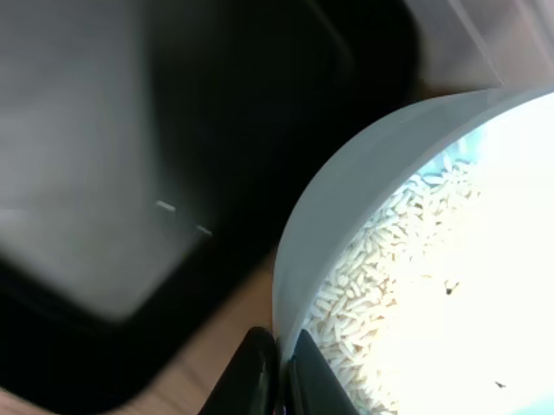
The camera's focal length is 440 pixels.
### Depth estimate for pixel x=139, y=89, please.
Close to 6.5 in.

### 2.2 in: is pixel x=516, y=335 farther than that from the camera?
Yes

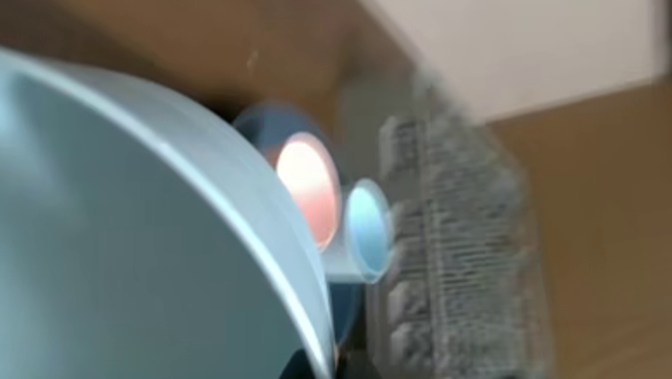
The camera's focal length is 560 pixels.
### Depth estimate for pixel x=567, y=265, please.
Close to 39.8 in.

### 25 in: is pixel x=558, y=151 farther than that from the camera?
Yes

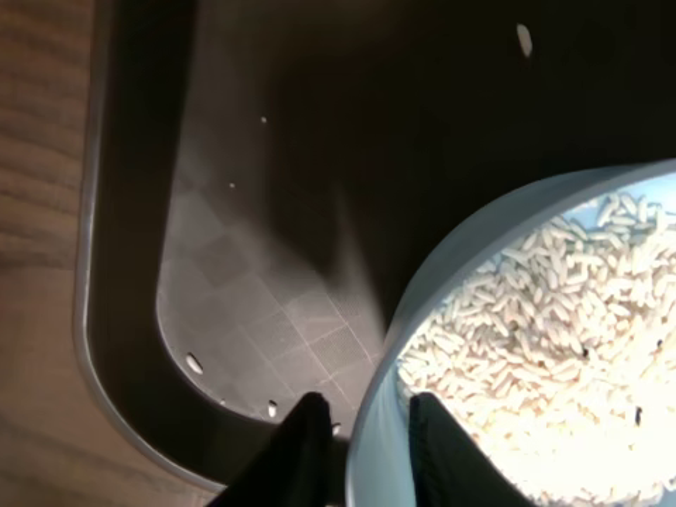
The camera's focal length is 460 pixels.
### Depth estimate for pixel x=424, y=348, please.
Close to 4.5 in.

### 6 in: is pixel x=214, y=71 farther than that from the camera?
No

